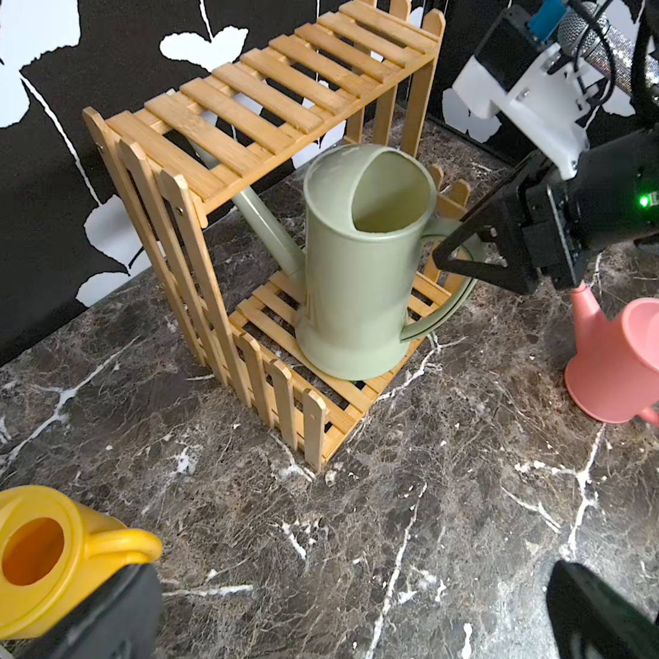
Operator: For someone facing the camera, would it be right to tell them the pale green watering can seen at 371,192 is on their right compared to the yellow watering can seen at 33,548?
Robot: no
Operator: Printing this photo line by line beginning at the top, would the yellow watering can seen at 33,548 start printing earlier than the pale green watering can seen at 371,192?
Robot: no
Operator: If someone pokes the right side of the pink watering can seen at 644,353 from the camera's perspective, does it slide farther or closer with respect to the yellow watering can seen at 33,548?
Robot: closer
Operator: Viewing this photo on a small screen that starts at the top and scrolls down, which of the pale green watering can seen at 371,192 or the pink watering can seen at 644,353 comes into view first?
Robot: the pale green watering can
Operator: In image coordinates where y increases downward, which object has the smaller y value: the yellow watering can seen at 33,548 or the pink watering can seen at 644,353?
Robot: the pink watering can
Operator: If the photo were cut along a vertical line running between the pale green watering can seen at 371,192 and the pink watering can seen at 644,353, which piece would hold the pink watering can seen at 644,353, the left or right one?
Robot: right
